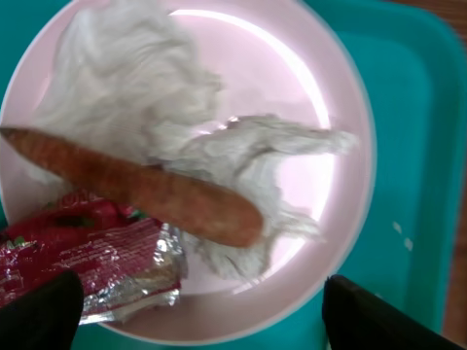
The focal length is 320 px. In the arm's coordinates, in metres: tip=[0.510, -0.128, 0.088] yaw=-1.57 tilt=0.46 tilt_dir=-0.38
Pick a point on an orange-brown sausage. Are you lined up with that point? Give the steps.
Orange-brown sausage: at (187, 202)
Going straight down, the gripper lands at: (179, 239)
Offset right in the image ≈ 0.002 m
Offset up in the image ≈ 0.020 m
Image right, in the arm's axes = (cos(yaw), sin(yaw)) = (cos(-1.57), sin(-1.57)) = (0.001, -1.000)
Image up, in the arm's axes = (-sin(yaw), cos(yaw)) = (1.000, 0.001)
Move = offset right · image right + offset up · image up = 0.002 · (0.001, -1.000) + 0.020 · (1.000, 0.001) = (0.020, -0.002) m
New position = tip + move = (0.510, -0.128) + (0.020, -0.002) = (0.530, -0.130) m
Length of the move = √(0.020² + (-0.002)²) = 0.02010 m
Lined up (within 0.02 m)? 0.02010 ≥ 0.02, so no
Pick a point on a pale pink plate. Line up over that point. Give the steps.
Pale pink plate: at (273, 52)
Going straight down, the gripper lands at: (179, 239)
Offset right in the image ≈ 0.049 m
Offset up in the image ≈ 0.096 m
Image right, in the arm's axes = (cos(yaw), sin(yaw)) = (cos(-1.57), sin(-1.57)) = (0.001, -1.000)
Image up, in the arm's axes = (-sin(yaw), cos(yaw)) = (1.000, 0.001)
Move = offset right · image right + offset up · image up = 0.049 · (0.001, -1.000) + 0.096 · (1.000, 0.001) = (0.096, -0.049) m
New position = tip + move = (0.510, -0.128) + (0.096, -0.049) = (0.606, -0.177) m
Length of the move = √(0.096² + (-0.049)²) = 0.108 m
Lined up to begin with (within 0.02 m)? 0.108 ≥ 0.02, so no
